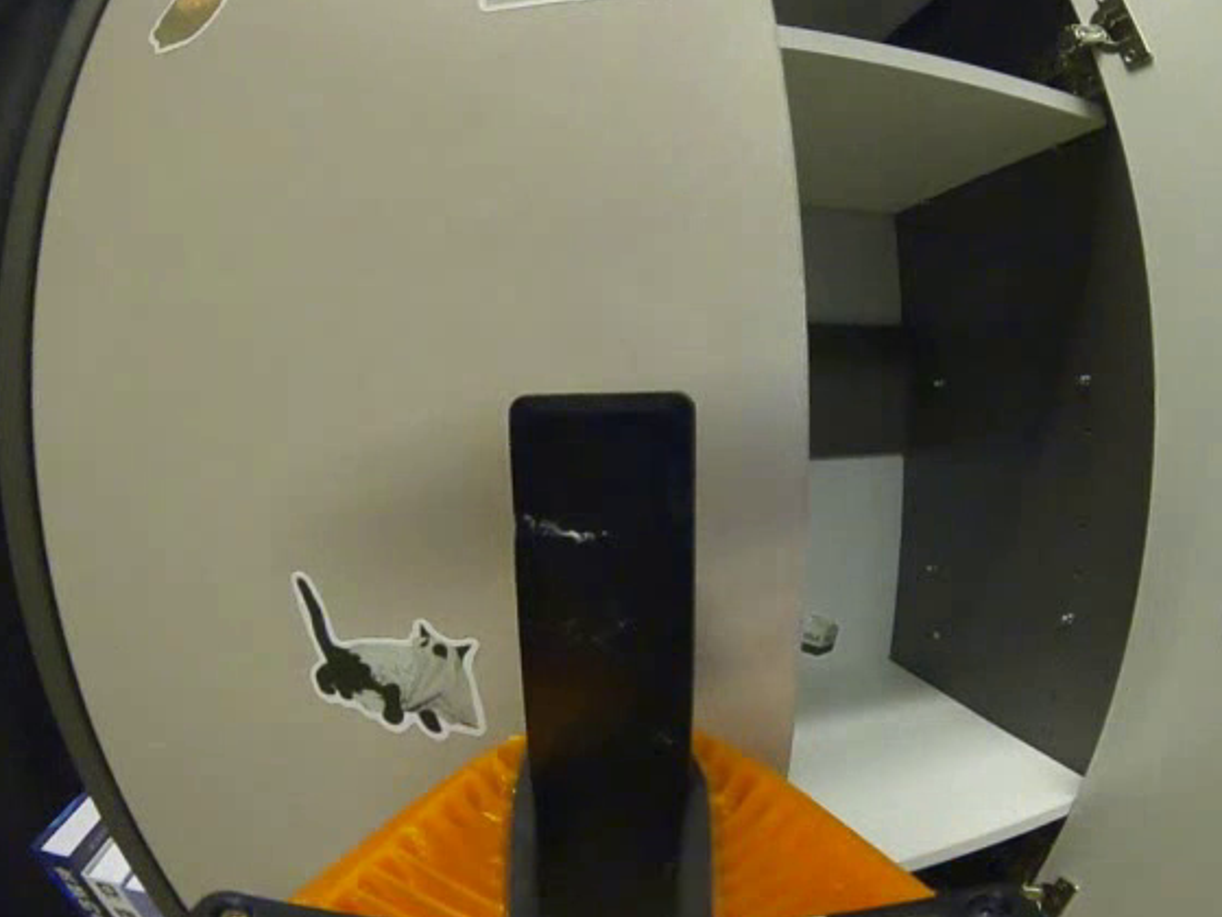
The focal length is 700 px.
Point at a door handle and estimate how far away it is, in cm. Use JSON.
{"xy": [603, 623], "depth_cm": 10.7}
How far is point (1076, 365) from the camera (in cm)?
32.8
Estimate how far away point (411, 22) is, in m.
0.156
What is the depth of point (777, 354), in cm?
14.4
